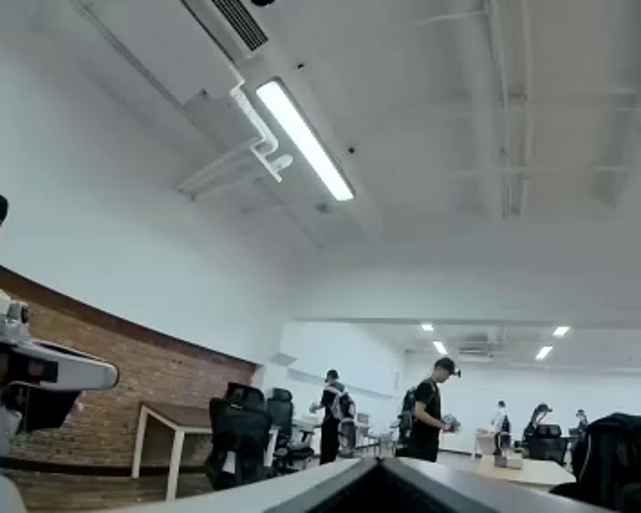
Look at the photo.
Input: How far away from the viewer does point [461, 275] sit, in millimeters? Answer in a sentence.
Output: Seen from the camera, point [461, 275] lies at a depth of 2624 millimeters.
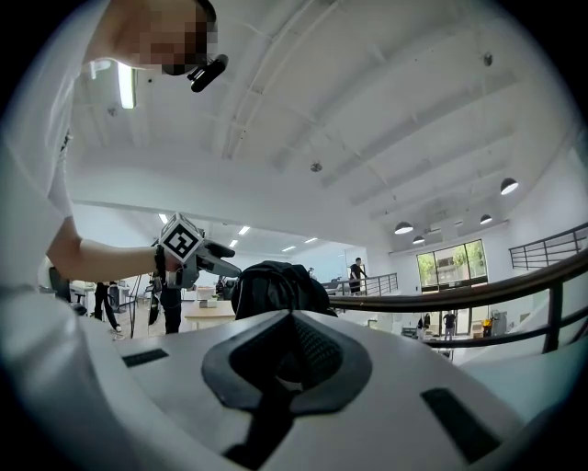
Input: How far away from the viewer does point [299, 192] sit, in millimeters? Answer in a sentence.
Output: Seen from the camera, point [299, 192] lies at a depth of 3285 millimeters.
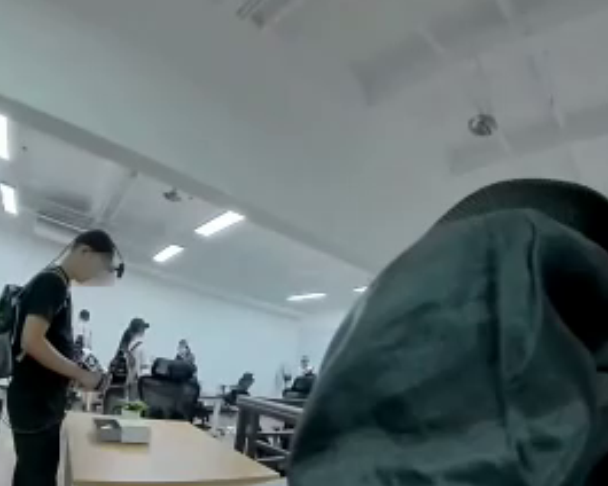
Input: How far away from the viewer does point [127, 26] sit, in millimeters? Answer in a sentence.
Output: Seen from the camera, point [127, 26] lies at a depth of 1783 millimeters.
